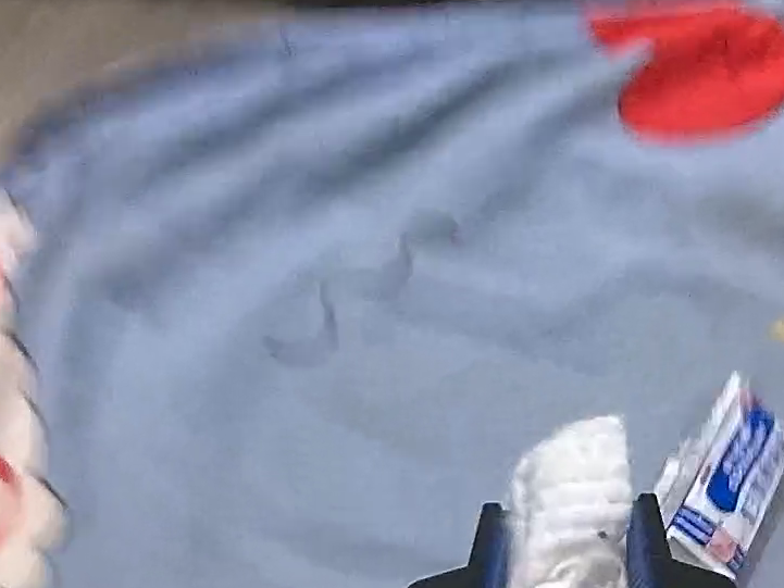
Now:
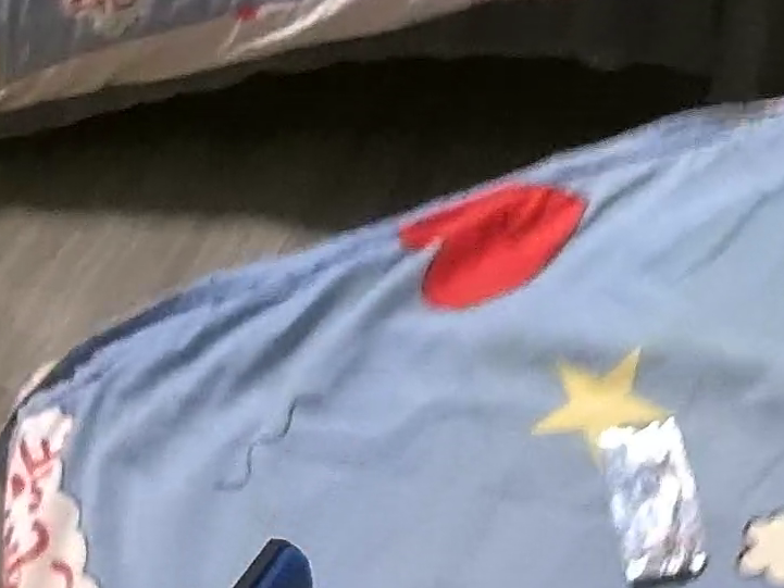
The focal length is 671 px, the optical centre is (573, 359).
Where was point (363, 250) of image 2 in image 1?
[532, 32]
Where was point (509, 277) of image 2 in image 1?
[731, 117]
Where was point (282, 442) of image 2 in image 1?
[394, 296]
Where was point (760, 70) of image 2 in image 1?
out of view
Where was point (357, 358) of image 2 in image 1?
[519, 180]
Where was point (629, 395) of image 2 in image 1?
out of view
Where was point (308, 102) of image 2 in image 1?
out of view
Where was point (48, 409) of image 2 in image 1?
out of view
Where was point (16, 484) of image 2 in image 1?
out of view
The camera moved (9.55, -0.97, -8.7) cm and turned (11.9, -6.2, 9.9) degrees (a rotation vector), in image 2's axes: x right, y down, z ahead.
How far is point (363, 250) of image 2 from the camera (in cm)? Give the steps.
Same point in image 1: (532, 32)
Lens distortion: too large to triangulate
Depth by eye ~ 30.8 cm
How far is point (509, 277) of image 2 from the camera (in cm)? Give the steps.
Same point in image 1: (731, 117)
Lens distortion: too large to triangulate
Depth by eye ~ 30.7 cm
